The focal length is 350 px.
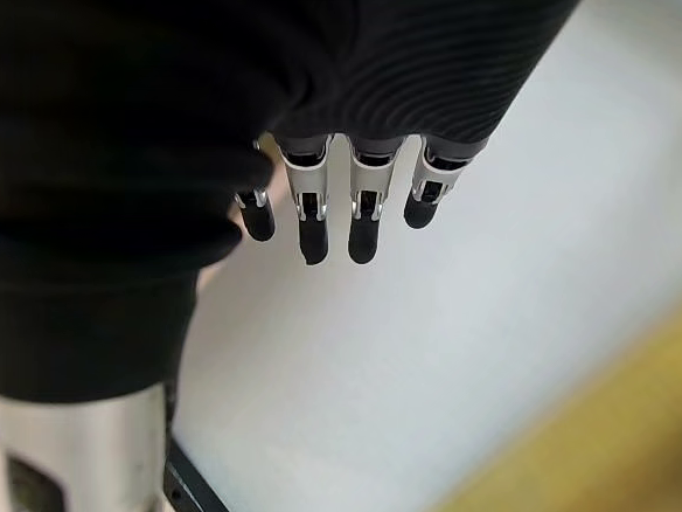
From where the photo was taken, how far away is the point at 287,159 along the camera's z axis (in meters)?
0.119

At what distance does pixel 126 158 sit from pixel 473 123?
0.064 meters

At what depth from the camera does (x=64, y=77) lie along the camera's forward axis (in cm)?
3.8

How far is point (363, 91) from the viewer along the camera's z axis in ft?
0.209

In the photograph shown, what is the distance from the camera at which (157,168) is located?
0.045 m

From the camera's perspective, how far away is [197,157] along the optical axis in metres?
0.048

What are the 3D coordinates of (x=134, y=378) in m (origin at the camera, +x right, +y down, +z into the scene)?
(-0.032, 0.019, 0.055)

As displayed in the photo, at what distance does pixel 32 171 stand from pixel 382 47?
0.160 ft

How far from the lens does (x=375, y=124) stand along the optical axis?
7.3 centimetres

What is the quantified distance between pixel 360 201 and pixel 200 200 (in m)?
0.096

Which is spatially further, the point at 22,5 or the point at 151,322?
the point at 151,322

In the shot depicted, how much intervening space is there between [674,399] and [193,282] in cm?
25.0

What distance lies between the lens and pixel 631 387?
0.193 meters

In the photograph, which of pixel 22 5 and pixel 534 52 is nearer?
pixel 22 5

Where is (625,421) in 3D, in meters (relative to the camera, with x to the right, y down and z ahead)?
(0.158, 0.092, 0.192)

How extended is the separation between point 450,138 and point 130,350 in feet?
0.249

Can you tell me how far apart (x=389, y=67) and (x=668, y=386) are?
0.770 feet

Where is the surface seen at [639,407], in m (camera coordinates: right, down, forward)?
(0.165, 0.084, 0.190)

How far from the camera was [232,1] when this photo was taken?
3.9cm

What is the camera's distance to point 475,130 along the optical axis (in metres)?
0.079
